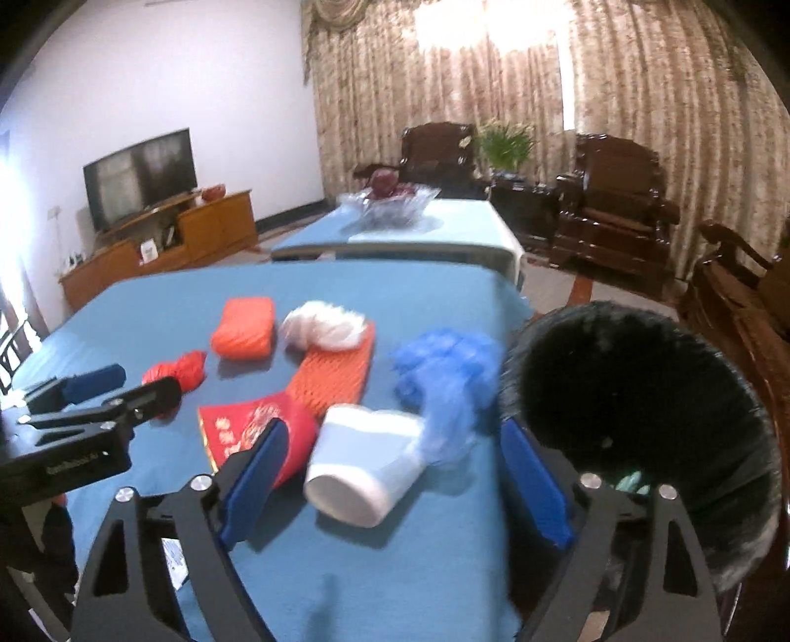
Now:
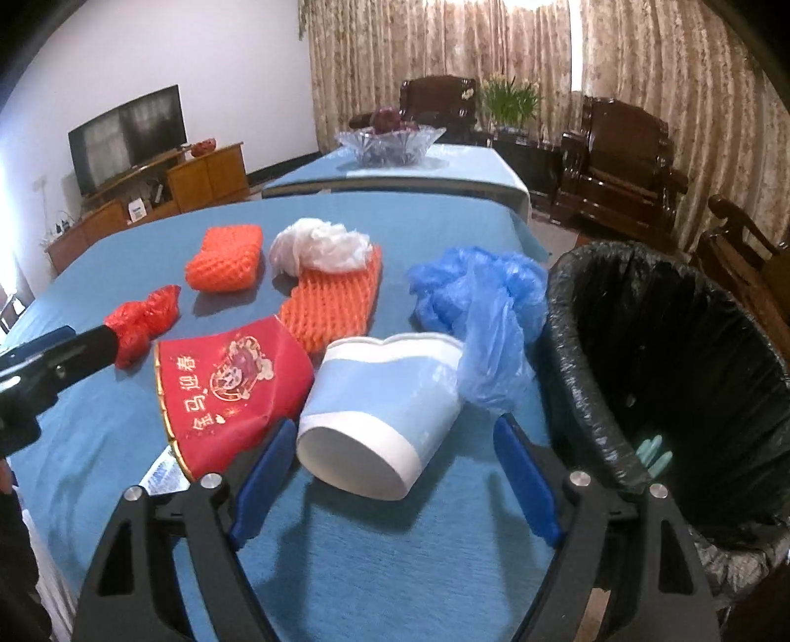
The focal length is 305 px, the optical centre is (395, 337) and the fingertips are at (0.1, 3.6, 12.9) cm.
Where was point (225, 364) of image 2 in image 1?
[252, 425]
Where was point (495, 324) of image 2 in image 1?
[449, 403]
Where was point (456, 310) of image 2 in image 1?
[424, 390]
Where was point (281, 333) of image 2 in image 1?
[293, 402]
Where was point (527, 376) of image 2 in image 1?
[473, 444]
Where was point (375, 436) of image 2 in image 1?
[361, 482]
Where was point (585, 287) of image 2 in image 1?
[548, 351]
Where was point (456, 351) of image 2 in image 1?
[417, 425]
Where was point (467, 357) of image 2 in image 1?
[425, 429]
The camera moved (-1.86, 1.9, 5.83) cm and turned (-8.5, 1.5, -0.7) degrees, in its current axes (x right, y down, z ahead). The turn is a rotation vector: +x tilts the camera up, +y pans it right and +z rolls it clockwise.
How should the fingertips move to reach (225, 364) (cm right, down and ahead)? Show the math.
Match in image 1: (252, 425)
Lens distortion: noticeable, but triangulation still works here
Without the rotation = (252, 425) rotated by (8.5, -1.5, 0.7) degrees = (246, 377)
Disparity in x = 246 - 225 = 21 px
Pixels from centre = 246 - 395 = -149 px
Depth = (focal length * move right - pixels from centre * move ahead) / disparity = (305 * (-1.86) - (-149) * 5.83) / 21 = (-567.3 - (-868.67)) / 21 = 301.37 / 21 = 14.4 cm
Right of the camera: about -9.1 cm
Down from the camera: about 1.5 cm
Offset = (right, down, depth) - fingertips = (-9.1, 1.5, 14.4) - (0.1, 3.6, 12.9) = (-9.2, -2.1, 1.5) cm
Between the fingers? no
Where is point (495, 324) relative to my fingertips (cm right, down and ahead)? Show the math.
Match in image 1: (449, 403)
Lens distortion: small
Without the rotation = (449, 403) rotated by (8.5, -1.5, 0.7) degrees = (439, 357)
Disparity in x = 439 - 495 = -56 px
Pixels from centre = 439 - 395 = 44 px
Depth = (focal length * move right - pixels from centre * move ahead) / disparity = (305 * (-1.86) - 44 * 5.83) / (-56) = (-567.3 - 256.52) / (-56) = -823.82 / (-56) = 14.7 cm
Right of the camera: about 5.0 cm
Down from the camera: about -0.6 cm
Offset = (right, down, depth) - fingertips = (5.0, -0.6, 14.7) - (0.1, 3.6, 12.9) = (4.9, -4.2, 1.8) cm
Between the fingers? no
